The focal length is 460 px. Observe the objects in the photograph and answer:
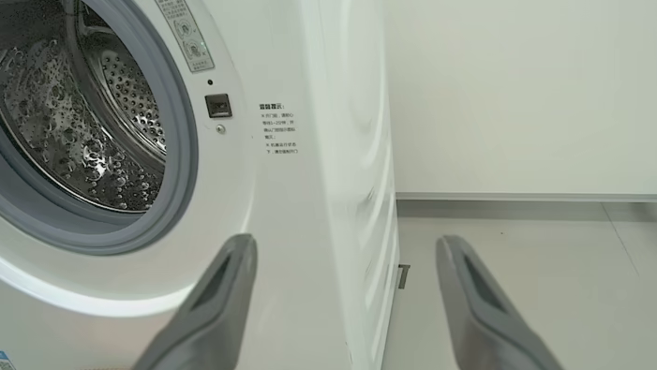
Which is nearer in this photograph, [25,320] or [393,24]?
[25,320]

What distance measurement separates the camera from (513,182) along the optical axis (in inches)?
40.84

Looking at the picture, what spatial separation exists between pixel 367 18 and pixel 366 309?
391mm

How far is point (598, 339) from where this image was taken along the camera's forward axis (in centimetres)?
72.1

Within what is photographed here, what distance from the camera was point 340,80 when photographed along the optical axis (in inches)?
19.01

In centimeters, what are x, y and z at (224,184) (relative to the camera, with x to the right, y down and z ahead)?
(-10.8, -0.1, 46.4)

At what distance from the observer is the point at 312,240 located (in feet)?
1.466

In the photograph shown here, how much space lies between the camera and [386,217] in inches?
31.98

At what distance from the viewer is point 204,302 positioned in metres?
0.089

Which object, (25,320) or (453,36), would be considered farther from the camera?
(453,36)

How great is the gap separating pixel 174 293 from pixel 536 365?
521 millimetres

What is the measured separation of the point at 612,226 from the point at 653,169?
144mm

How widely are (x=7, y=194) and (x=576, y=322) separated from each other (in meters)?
0.869

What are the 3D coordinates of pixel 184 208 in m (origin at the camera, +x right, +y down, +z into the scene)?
(-0.157, 0.024, 0.488)

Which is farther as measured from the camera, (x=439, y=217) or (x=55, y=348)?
(x=439, y=217)

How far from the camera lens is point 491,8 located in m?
0.914

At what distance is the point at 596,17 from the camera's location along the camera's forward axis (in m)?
0.878
